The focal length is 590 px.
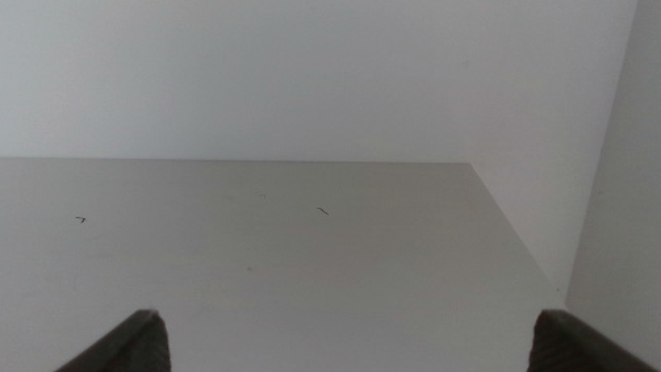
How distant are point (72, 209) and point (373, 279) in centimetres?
28.4

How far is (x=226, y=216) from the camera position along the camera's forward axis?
53.7 cm

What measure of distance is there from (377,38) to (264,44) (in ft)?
0.37

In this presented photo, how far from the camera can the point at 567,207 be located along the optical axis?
2.283 ft

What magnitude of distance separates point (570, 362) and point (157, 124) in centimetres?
58.1

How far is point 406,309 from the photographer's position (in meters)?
0.42

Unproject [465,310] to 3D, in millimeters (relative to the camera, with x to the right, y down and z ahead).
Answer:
(95, 88, 422)

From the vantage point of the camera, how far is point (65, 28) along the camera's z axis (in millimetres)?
580

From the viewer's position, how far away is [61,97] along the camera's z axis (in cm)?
61.0

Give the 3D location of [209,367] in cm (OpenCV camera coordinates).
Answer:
(-7.4, 11.0, 35.9)

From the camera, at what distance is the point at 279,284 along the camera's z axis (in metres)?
0.44

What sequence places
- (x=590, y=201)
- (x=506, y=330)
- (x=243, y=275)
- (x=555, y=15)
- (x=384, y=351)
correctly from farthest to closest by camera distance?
1. (x=590, y=201)
2. (x=555, y=15)
3. (x=243, y=275)
4. (x=506, y=330)
5. (x=384, y=351)

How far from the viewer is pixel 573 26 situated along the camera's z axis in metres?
0.61

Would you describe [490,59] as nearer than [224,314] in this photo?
No

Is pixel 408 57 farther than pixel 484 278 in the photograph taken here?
Yes

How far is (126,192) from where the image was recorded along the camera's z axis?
571 mm

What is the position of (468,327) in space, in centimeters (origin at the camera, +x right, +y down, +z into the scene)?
(9.3, 9.6, 40.5)

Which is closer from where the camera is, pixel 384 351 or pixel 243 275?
pixel 384 351

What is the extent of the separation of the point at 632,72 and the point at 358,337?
41.9 centimetres

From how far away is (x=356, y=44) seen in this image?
0.60m

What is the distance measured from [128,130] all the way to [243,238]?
218mm

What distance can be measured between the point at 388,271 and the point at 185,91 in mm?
297

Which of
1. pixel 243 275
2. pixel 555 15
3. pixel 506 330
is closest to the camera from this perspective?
pixel 506 330
